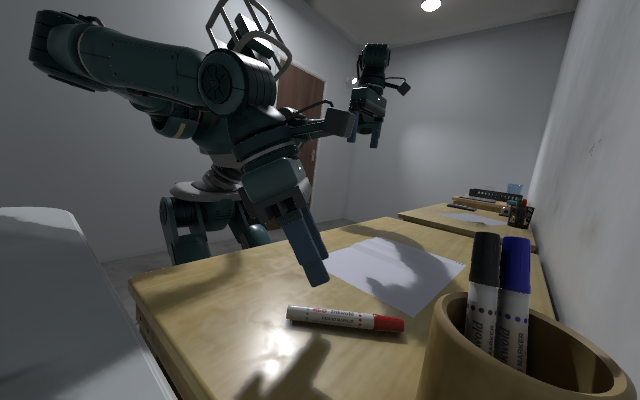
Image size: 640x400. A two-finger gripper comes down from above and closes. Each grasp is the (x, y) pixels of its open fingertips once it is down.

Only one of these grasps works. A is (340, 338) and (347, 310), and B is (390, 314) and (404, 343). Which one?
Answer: A

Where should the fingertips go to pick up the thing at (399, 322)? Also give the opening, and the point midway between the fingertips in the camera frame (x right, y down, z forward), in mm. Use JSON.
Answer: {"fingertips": [[373, 311], [374, 345]], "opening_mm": 61, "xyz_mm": [64, 149, 285]}

